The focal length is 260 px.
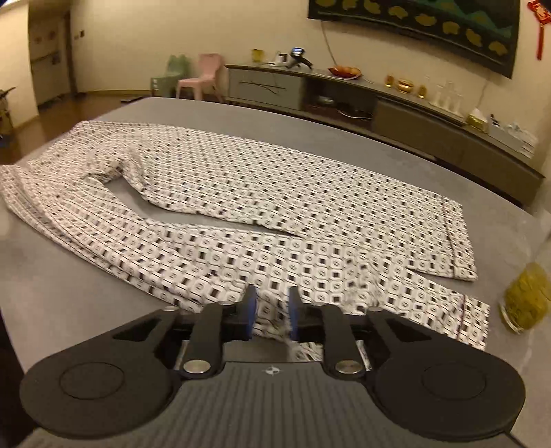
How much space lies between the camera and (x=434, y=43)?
101.7 centimetres

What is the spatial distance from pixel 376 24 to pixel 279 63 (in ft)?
2.408

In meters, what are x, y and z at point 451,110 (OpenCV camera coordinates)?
(1.082, -0.745, 1.182)

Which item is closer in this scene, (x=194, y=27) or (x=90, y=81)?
(x=194, y=27)

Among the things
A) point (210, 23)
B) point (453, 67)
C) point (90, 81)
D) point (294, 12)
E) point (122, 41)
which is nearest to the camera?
point (453, 67)

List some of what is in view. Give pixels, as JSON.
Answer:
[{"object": "grey counter", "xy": [69, 293]}]

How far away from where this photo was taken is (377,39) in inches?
48.88

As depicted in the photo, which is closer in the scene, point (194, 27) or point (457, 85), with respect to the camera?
point (457, 85)

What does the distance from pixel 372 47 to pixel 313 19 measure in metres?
0.458

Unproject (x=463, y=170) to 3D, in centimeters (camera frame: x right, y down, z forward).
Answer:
(109.9, -36.5, 118.3)

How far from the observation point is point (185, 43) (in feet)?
6.228

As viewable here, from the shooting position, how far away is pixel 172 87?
2.053 m

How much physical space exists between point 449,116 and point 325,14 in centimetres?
101.7

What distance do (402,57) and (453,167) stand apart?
778mm

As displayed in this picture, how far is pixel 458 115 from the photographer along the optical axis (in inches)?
45.91

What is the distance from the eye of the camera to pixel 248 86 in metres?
1.607

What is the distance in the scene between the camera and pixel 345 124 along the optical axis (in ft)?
4.735

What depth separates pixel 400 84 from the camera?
1330 mm
